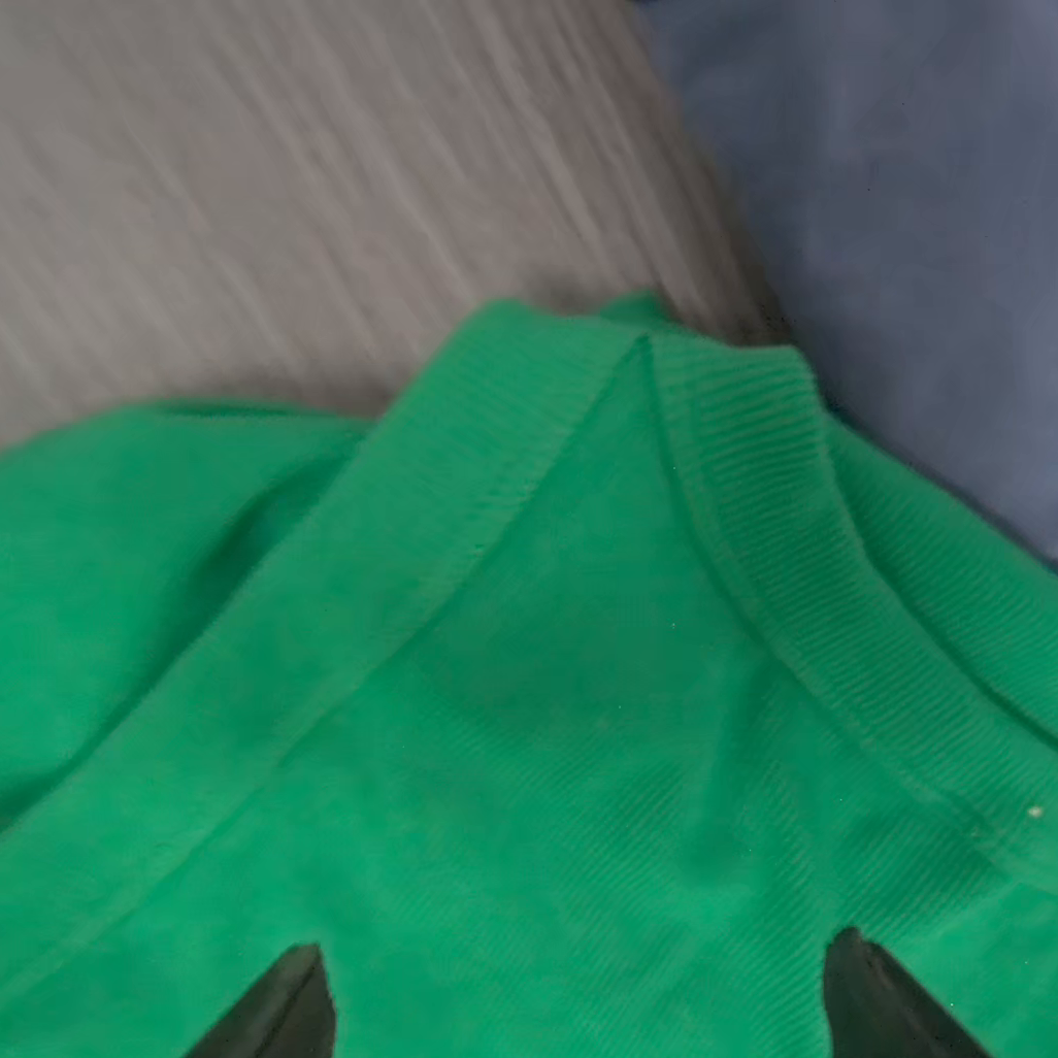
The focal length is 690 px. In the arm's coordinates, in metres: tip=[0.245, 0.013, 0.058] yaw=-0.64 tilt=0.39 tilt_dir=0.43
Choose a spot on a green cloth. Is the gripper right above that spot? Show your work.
Green cloth: at (580, 698)
Where the gripper would land: (520, 868)
Offset right in the image ≈ 0.012 m
Offset up in the image ≈ 0.030 m
Image right, in the arm's axes = (cos(yaw), sin(yaw)) = (cos(-0.64), sin(-0.64)) = (0.802, -0.597)
Image up, in the arm's axes = (-sin(yaw), cos(yaw)) = (0.597, 0.802)
Move = offset right * image right + offset up * image up = 0.012 * (0.802, -0.597) + 0.030 * (0.597, 0.802) = (0.028, 0.017) m
Goal = tip + move = (0.245, 0.013) + (0.028, 0.017) = (0.273, 0.030) m
Length of the move = sqrt(0.028^2 + 0.017^2) = 0.033 m
Lined up (within 0.02 m)? 0.033 >= 0.02, so no
